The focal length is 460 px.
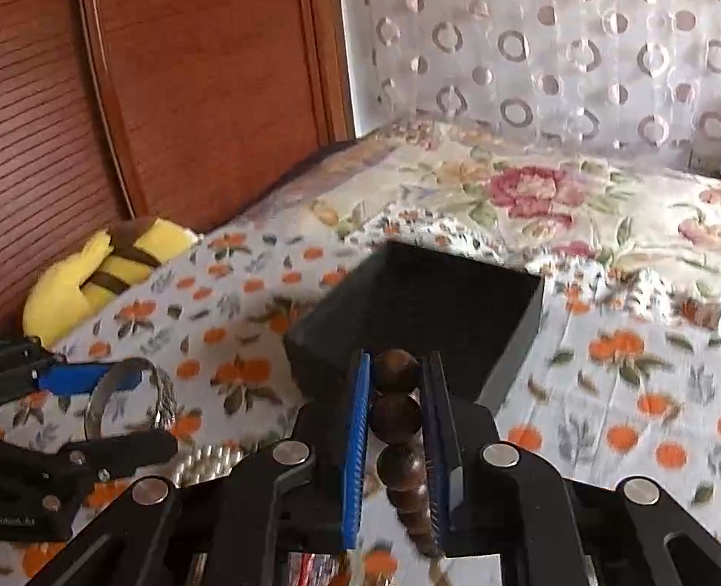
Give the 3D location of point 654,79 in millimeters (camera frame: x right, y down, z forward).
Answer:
(1234, -881, 1475)

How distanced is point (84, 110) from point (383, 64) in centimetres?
172.4

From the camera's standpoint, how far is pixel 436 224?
993 millimetres

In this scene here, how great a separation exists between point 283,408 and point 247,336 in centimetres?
8.7

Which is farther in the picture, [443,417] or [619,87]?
[619,87]

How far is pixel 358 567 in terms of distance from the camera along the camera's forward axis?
207 millimetres

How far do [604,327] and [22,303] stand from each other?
0.986 m

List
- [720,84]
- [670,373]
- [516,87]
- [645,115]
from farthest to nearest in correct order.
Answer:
[516,87], [645,115], [720,84], [670,373]

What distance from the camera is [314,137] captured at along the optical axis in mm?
1390

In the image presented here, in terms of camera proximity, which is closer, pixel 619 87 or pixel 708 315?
pixel 708 315

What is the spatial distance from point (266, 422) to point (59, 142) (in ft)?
2.637

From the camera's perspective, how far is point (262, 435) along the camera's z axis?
0.287 metres

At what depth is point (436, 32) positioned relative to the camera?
189.2cm

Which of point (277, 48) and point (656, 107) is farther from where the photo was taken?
point (656, 107)

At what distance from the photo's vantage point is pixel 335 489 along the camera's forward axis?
2.96 inches

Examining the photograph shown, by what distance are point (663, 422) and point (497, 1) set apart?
2010 mm

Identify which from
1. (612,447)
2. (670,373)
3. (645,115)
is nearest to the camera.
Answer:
(612,447)

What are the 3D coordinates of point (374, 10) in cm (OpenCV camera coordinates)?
(5.0, -140.3, 197.1)

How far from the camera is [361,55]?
7.073ft

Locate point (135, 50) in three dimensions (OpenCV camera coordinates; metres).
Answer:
(-0.495, -0.503, 0.790)

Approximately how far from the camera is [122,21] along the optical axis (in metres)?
0.735

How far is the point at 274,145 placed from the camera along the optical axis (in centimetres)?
125.1

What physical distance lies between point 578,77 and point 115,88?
5.860 ft
